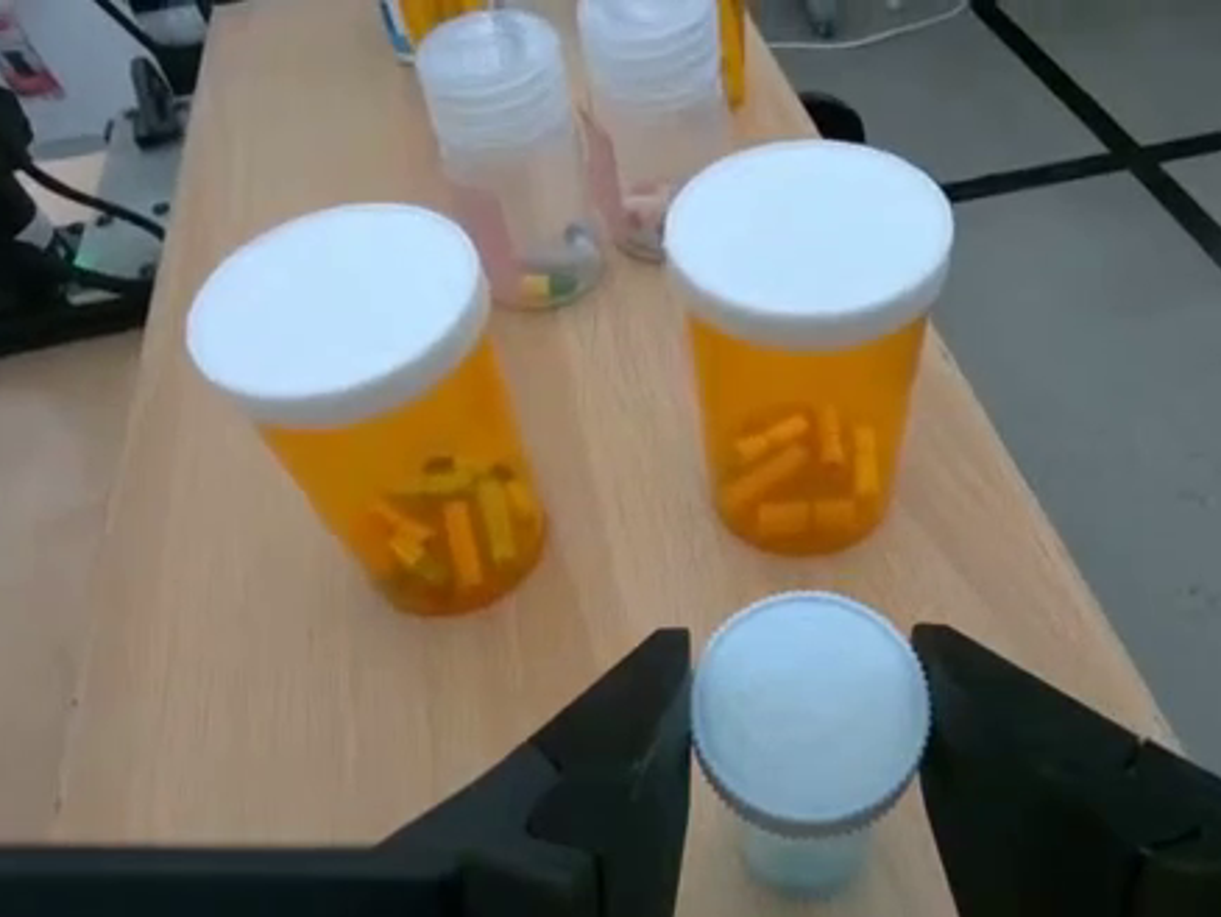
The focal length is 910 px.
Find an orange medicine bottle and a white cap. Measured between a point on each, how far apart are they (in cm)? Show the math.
Orange medicine bottle: at (807, 224), depth ≈ 14.0 cm
White cap: at (335, 316), depth ≈ 13.1 cm
Offset in the image plane ≈ 7.1 cm
Depth offset = 14.0 - 13.1 = 0.9 cm
Distance = √(offset in the image plane² + depth offset²) = √(7.1² + 0.9²) = 7.2 cm
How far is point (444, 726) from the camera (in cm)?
16.4
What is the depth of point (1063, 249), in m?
1.723
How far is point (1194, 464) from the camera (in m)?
1.394
